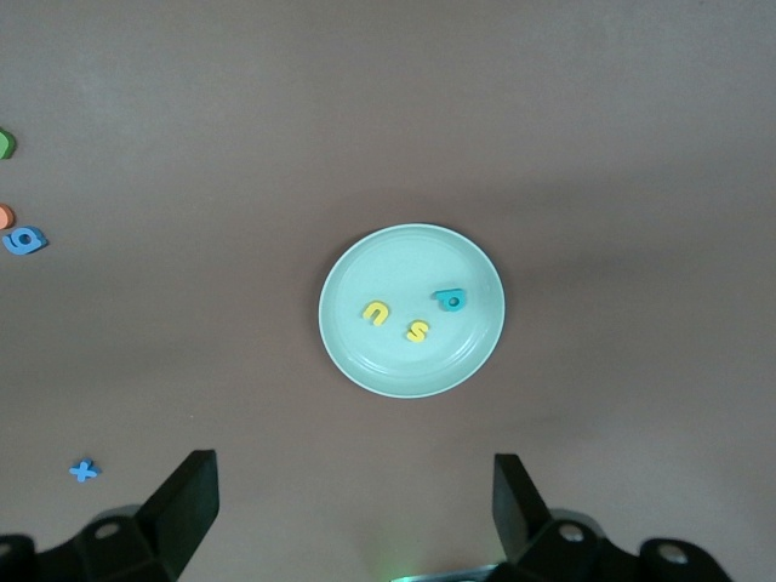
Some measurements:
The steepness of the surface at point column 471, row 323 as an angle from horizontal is 18°.
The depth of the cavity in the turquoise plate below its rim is 0.021 metres.
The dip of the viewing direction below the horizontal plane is 71°.
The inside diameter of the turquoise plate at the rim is 0.188 metres.
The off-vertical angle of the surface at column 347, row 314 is 80°.
